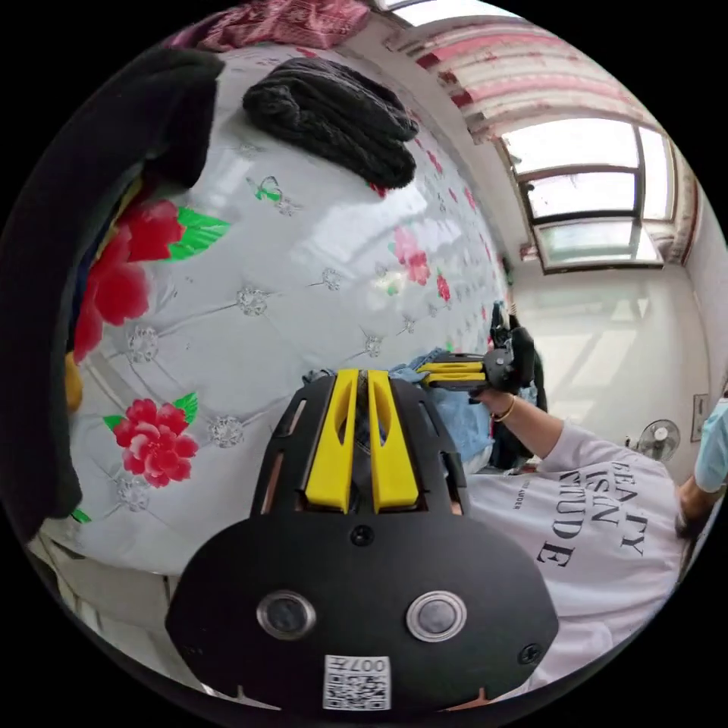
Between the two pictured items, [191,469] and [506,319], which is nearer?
[191,469]

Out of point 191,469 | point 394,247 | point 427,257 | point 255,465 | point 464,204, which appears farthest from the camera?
point 464,204

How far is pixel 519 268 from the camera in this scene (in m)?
2.314

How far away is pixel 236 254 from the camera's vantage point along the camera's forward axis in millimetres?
211

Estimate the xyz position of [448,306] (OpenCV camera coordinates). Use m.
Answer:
(0.271, -0.214, 0.665)

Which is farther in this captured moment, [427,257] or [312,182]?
[427,257]

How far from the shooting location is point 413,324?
497mm

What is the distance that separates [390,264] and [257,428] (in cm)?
41.4

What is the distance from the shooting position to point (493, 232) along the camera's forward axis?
1890mm

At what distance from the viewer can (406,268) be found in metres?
0.484

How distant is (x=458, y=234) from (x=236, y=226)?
3.320 ft

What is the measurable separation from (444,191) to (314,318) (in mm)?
1076

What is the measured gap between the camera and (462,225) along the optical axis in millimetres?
936

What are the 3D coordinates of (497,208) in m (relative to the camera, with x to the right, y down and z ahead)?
(1.354, -1.695, 1.584)

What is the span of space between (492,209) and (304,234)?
8.036 ft

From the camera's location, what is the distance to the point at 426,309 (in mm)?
549

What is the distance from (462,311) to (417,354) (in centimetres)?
41.5

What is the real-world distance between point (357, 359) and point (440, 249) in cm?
58.6

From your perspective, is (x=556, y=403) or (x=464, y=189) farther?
(x=556, y=403)

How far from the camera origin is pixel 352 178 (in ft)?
1.167

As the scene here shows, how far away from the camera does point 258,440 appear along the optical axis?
23.2 centimetres

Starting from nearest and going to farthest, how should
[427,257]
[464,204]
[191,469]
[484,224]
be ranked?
1. [191,469]
2. [427,257]
3. [464,204]
4. [484,224]

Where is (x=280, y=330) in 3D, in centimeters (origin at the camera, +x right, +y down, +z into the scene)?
(-11.2, -5.2, 26.0)
